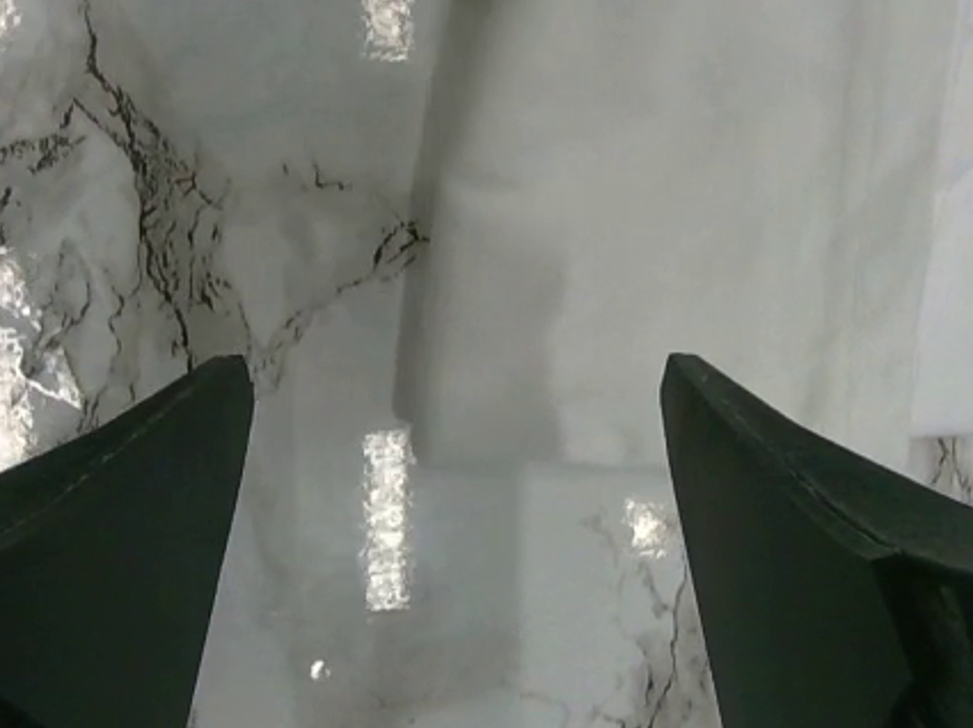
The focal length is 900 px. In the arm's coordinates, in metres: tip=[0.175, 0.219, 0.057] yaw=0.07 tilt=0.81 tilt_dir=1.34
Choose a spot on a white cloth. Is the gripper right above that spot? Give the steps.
White cloth: pixel (836, 115)
Where the gripper would land: (397, 329)
Error right in the picture ≈ 0.104 m
Error up in the picture ≈ 0.045 m
Picture right, in the arm's axes = (cos(yaw), sin(yaw)) = (cos(0.07), sin(0.07)) = (0.998, 0.070)
Picture up, in the arm's axes = (-sin(yaw), cos(yaw)) = (-0.070, 0.998)
Move = error right × picture right + error up × picture up = 0.104 × (0.998, 0.070) + 0.045 × (-0.070, 0.998) = (0.101, 0.052) m
New position = tip + move = (0.175, 0.219) + (0.101, 0.052) = (0.276, 0.271) m
Length of the move = √(0.101² + 0.052²) = 0.114 m
Lined up (within 0.02 m)? 0.114 ≥ 0.02, so no
